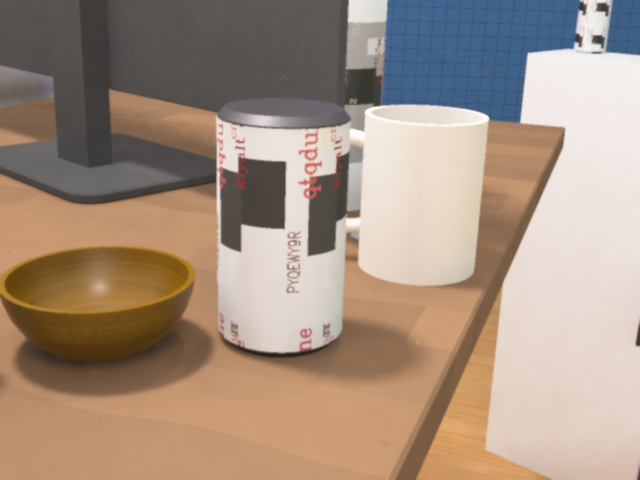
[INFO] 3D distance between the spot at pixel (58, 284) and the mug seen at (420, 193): 216mm
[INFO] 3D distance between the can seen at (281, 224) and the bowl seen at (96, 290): 127mm
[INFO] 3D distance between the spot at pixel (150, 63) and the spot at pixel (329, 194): 354mm
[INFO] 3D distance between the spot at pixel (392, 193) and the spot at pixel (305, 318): 131mm
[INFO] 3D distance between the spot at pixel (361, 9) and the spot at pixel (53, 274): 320mm
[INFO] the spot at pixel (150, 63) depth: 690mm
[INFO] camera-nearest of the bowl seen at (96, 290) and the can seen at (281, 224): The can
